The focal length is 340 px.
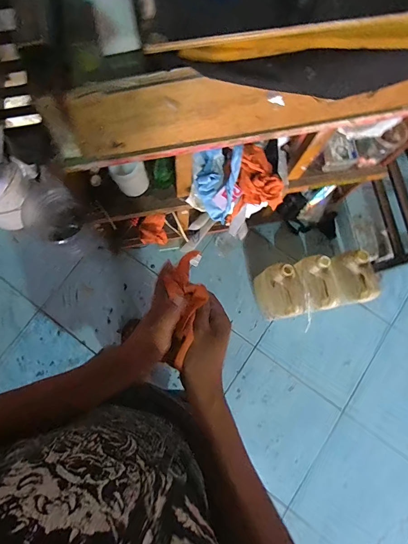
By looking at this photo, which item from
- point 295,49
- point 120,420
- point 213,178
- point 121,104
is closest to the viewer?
point 120,420

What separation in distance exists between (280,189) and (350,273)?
399mm

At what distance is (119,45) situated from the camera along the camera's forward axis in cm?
47.9

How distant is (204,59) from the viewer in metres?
0.487

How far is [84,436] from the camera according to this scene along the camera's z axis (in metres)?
0.332

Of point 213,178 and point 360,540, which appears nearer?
point 213,178

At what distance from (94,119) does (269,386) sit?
114.9cm

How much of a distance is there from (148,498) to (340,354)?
1238mm

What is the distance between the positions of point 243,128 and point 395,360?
1.157 metres

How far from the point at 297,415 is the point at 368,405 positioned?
10.80 inches

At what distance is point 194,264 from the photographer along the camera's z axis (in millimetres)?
1428

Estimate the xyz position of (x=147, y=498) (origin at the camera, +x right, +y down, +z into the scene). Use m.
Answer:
(-0.046, 0.181, 0.286)

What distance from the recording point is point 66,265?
1.347 meters

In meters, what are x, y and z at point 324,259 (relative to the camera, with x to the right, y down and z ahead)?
(0.396, -0.048, 1.170)

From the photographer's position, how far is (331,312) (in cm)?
139.2

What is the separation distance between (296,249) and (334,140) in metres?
0.536

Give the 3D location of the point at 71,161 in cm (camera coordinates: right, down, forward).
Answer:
(-27.3, -22.8, 66.9)

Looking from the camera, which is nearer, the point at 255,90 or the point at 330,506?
the point at 255,90

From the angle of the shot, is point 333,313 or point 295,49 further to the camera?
point 333,313

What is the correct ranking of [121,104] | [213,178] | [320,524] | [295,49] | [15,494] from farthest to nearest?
[320,524] → [213,178] → [121,104] → [295,49] → [15,494]

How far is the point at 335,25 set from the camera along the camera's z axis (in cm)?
47.9

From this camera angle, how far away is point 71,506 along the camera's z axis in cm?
24.0

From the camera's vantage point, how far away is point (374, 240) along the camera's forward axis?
1382mm
